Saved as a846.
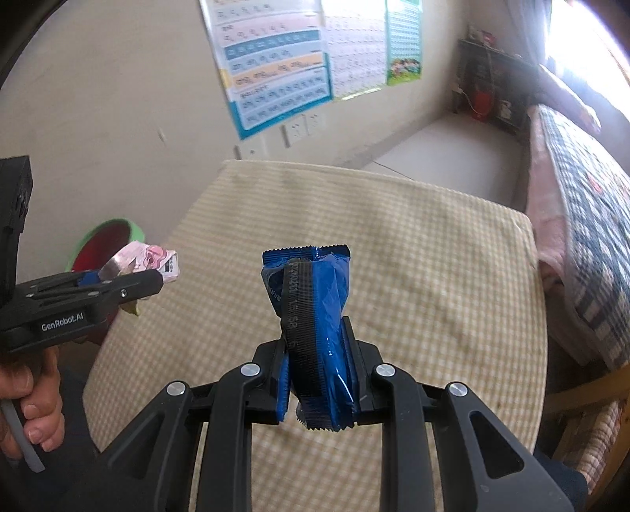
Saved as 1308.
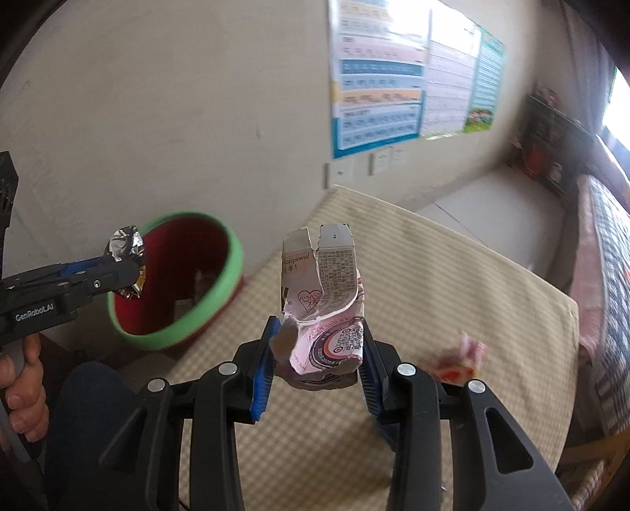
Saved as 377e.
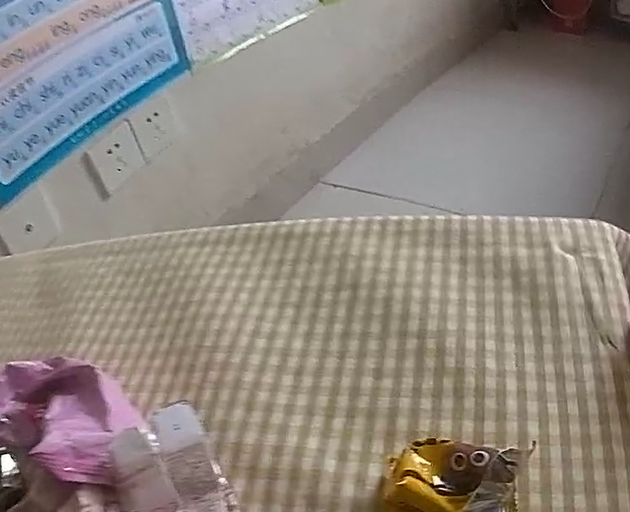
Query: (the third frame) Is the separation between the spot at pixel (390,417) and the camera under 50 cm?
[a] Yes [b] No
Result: [a] Yes
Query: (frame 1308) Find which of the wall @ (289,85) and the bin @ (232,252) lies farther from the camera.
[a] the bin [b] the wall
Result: [b] the wall
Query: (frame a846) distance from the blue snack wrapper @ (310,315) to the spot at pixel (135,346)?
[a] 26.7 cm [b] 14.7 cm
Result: [a] 26.7 cm
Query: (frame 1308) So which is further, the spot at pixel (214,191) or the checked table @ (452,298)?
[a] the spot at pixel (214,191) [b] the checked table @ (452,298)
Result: [a] the spot at pixel (214,191)
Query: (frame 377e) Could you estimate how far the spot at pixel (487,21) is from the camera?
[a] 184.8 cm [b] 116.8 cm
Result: [a] 184.8 cm
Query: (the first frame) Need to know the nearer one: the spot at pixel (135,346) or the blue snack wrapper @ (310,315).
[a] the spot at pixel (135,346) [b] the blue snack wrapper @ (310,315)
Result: [b] the blue snack wrapper @ (310,315)
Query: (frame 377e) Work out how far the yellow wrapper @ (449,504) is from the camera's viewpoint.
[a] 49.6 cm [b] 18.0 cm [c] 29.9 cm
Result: [b] 18.0 cm
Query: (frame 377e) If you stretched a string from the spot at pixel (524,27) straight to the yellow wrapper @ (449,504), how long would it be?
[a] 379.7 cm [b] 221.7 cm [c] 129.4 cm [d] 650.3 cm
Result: [b] 221.7 cm
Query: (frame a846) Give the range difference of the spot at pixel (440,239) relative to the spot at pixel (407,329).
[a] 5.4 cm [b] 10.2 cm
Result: [a] 5.4 cm
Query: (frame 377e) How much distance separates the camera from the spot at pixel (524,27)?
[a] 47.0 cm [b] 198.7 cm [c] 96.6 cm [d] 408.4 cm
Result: [b] 198.7 cm
